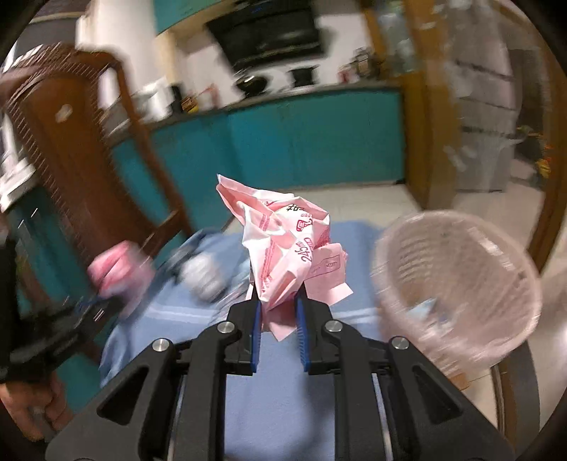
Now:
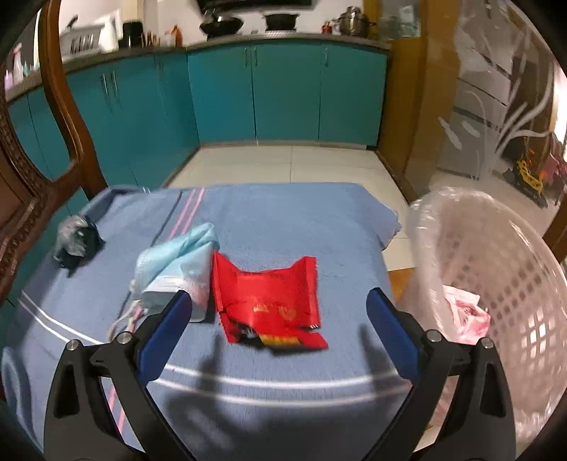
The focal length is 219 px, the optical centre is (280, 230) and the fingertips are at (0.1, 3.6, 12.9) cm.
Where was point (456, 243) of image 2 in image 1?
[421, 259]
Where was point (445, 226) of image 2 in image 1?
[402, 248]
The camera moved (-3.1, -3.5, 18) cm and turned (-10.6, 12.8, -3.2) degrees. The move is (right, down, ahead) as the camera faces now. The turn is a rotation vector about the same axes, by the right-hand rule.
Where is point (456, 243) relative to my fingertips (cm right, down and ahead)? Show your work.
Same point in image 1: (421, 259)
Lens distortion: too large to triangulate
Depth ≈ 20.9 cm
Right of the camera ≈ 22.2 cm
Down from the camera ≈ 1.6 cm
From the fingertips = (right, down, depth) − fingertips = (22.2, 1.6, 20.9) − (0.1, 3.6, 12.9) = (22.1, -2.0, 8.0) cm
Between the fingers? no
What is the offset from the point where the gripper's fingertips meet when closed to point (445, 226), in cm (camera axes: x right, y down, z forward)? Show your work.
Same point in image 1: (402, 248)
Lens distortion: too large to triangulate
Depth ≈ 17.3 cm
Right of the camera ≈ 16.6 cm
Down from the camera ≈ -0.4 cm
From the fingertips = (right, down, depth) − fingertips = (16.6, -0.4, 17.3) − (0.1, 3.6, 12.9) = (16.5, -4.0, 4.4) cm
Between the fingers? no
